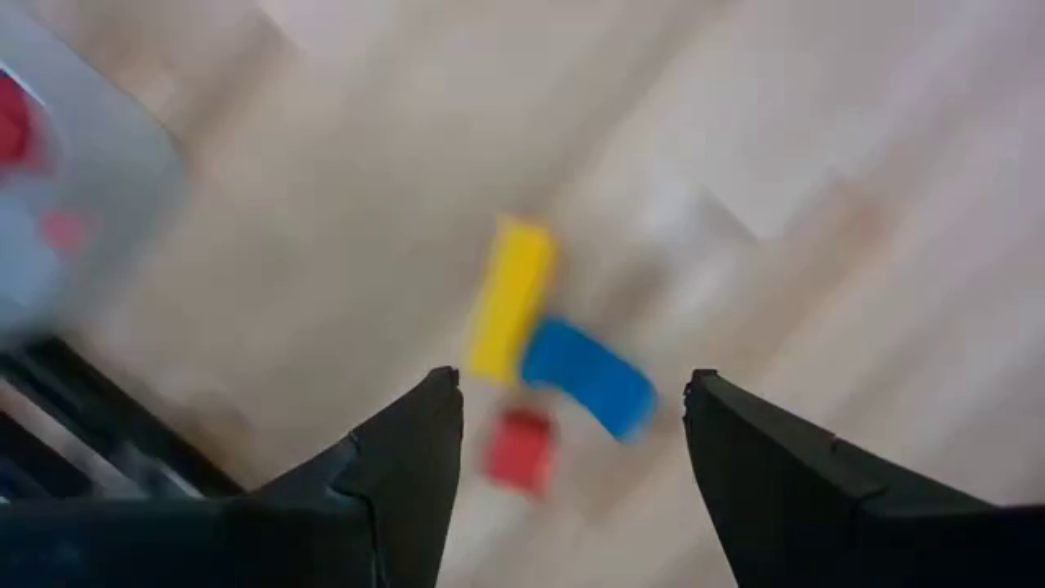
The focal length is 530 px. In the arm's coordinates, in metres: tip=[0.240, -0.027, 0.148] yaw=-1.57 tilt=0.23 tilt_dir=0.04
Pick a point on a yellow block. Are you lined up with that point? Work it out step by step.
Yellow block: pixel (520, 267)
Where the gripper would land: (551, 300)
Offset right in the image ~ -0.015 m
Offset up in the image ~ 0.018 m
Image right, in the arm's axes = (cos(yaw), sin(yaw)) = (cos(-1.57), sin(-1.57)) = (0.001, -1.000)
Image up, in the arm's axes = (-sin(yaw), cos(yaw)) = (1.000, 0.001)
Move = offset right * image right + offset up * image up = -0.015 * (0.001, -1.000) + 0.018 * (1.000, 0.001) = (0.018, 0.015) m
Target = tip + move = (0.240, -0.027) + (0.018, 0.015) = (0.258, -0.012) m
Distance to move = sqrt(0.018**2 + 0.015**2) = 0.023 m
Lined up (within 0.02 m)? 0.023 >= 0.02, so no
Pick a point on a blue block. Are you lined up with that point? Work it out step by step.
Blue block: pixel (567, 361)
Where the gripper would land: (551, 300)
Offset right in the image ~ 0.007 m
Offset up in the image ~ -0.027 m
Image right, in the arm's axes = (cos(yaw), sin(yaw)) = (cos(-1.57), sin(-1.57)) = (0.001, -1.000)
Image up, in the arm's axes = (-sin(yaw), cos(yaw)) = (1.000, 0.001)
Move = offset right * image right + offset up * image up = 0.007 * (0.001, -1.000) + (-0.027) * (1.000, 0.001) = (-0.027, -0.007) m
Target = tip + move = (0.240, -0.027) + (-0.027, -0.007) = (0.213, -0.034) m
Distance to move = sqrt((-0.027)**2 + (-0.007)**2) = 0.028 m
Lined up (within 0.02 m)? 0.028 >= 0.02, so no
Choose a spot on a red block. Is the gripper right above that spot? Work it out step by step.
Red block: pixel (520, 449)
Where the gripper would land: (551, 300)
Offset right in the image ~ -0.016 m
Offset up in the image ~ -0.067 m
Image right, in the arm's axes = (cos(yaw), sin(yaw)) = (cos(-1.57), sin(-1.57)) = (0.001, -1.000)
Image up, in the arm's axes = (-sin(yaw), cos(yaw)) = (1.000, 0.001)
Move = offset right * image right + offset up * image up = -0.016 * (0.001, -1.000) + (-0.067) * (1.000, 0.001) = (-0.067, 0.016) m
Target = tip + move = (0.240, -0.027) + (-0.067, 0.016) = (0.173, -0.011) m
Distance to move = sqrt((-0.067)**2 + 0.016**2) = 0.069 m
Lined up (within 0.02 m)? 0.069 >= 0.02, so no
